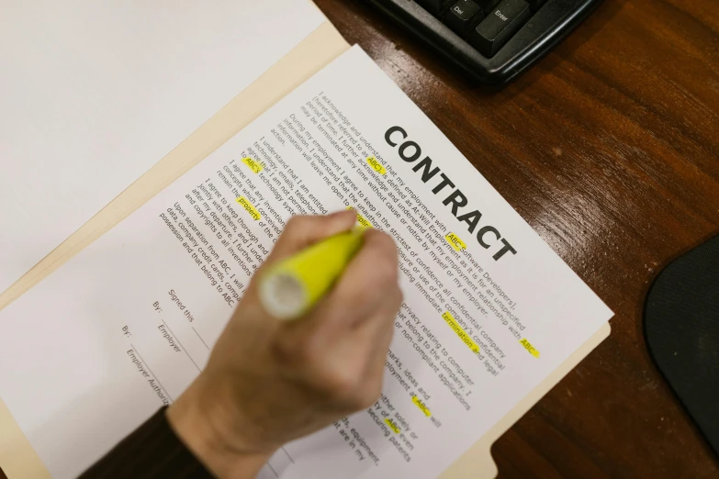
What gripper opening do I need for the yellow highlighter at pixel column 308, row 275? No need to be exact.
Probably around 2 centimeters.

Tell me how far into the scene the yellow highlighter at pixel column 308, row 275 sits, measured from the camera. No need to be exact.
The depth is 28 centimeters.

